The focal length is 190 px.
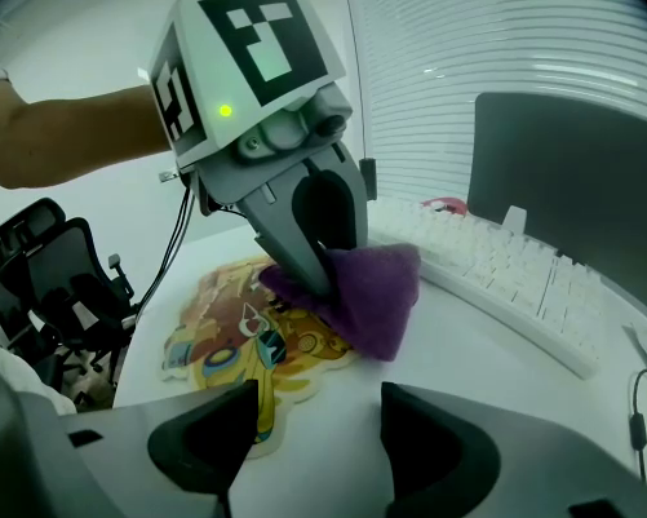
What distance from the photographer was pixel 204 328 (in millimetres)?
153

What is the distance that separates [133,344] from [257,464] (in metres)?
0.18

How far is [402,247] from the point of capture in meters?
0.14

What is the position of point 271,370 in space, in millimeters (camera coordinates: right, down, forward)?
(-35, 74, 115)

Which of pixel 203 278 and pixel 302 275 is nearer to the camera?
pixel 302 275

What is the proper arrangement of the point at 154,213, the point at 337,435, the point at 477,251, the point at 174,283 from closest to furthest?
the point at 337,435 → the point at 477,251 → the point at 174,283 → the point at 154,213

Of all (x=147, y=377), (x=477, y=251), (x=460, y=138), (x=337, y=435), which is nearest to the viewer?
(x=337, y=435)

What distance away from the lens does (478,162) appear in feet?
1.01

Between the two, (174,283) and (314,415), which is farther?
(174,283)

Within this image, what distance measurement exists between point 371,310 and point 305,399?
7.0cm

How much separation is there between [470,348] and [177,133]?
247 mm

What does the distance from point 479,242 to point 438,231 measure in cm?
5.0

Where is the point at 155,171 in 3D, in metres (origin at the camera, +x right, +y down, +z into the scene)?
(-1.153, -0.659, 1.067)

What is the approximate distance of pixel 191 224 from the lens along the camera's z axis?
1.34m

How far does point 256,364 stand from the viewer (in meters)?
0.12

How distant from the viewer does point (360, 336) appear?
12.5cm

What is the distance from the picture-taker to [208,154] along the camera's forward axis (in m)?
0.09

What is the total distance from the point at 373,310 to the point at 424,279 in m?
0.10

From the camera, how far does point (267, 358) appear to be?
0.12 m

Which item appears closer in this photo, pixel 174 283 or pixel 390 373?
pixel 390 373

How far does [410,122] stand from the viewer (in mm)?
460

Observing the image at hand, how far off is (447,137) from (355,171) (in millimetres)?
413

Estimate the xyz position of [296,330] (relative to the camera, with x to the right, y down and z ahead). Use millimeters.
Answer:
(-22, 57, 148)
